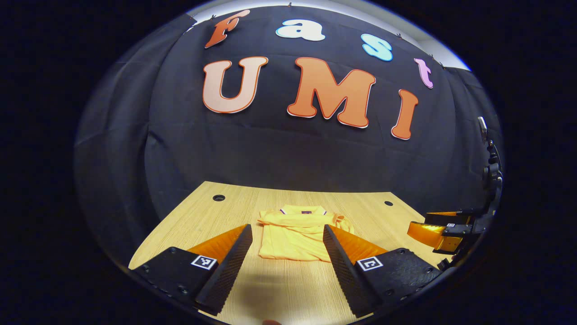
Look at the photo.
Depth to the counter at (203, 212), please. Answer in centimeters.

Maybe 45.5 cm.

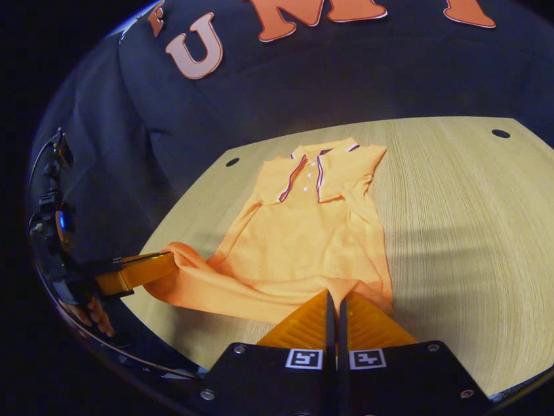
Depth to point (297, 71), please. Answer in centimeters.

Maybe 49.6 cm.

